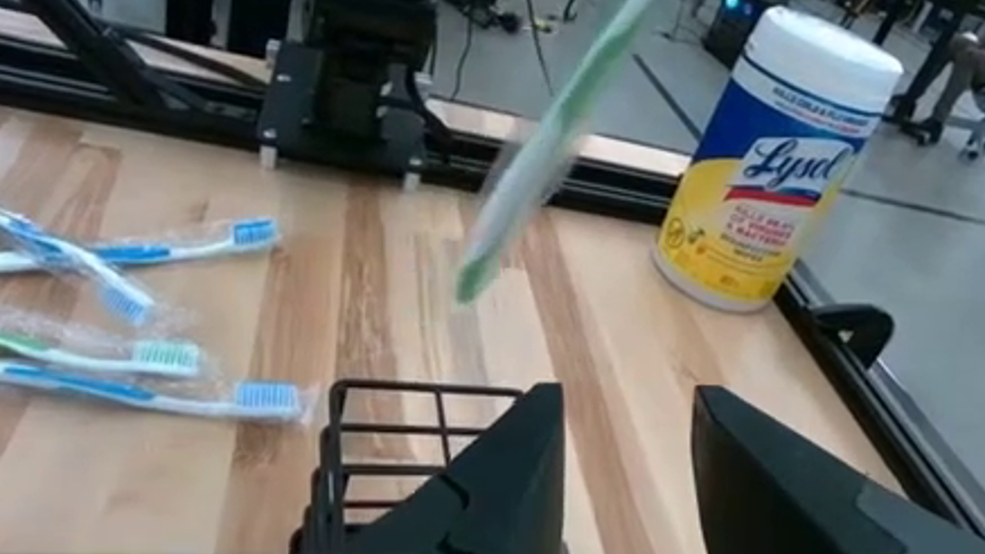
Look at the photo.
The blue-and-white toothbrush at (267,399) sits 297 millimetres from the gripper's fingertips.
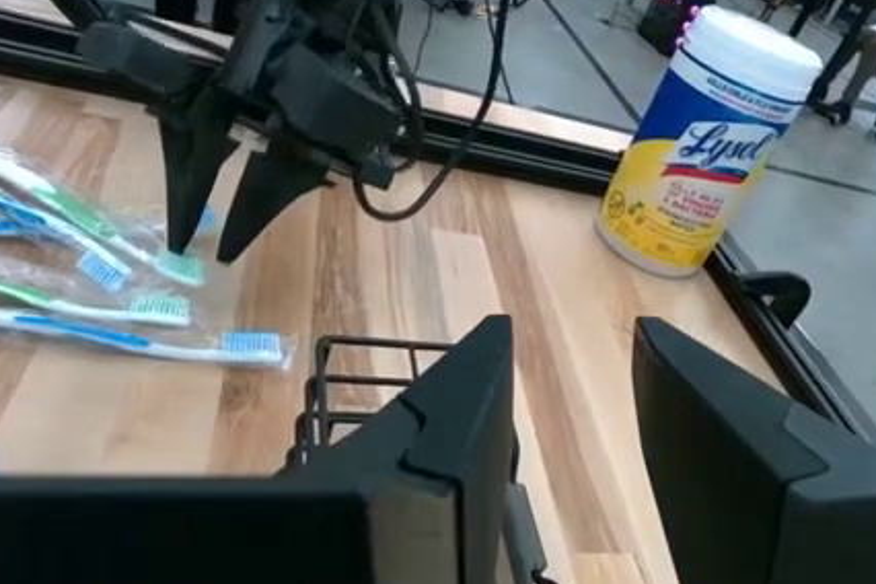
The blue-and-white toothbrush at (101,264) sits 369 millimetres from the gripper's fingertips.
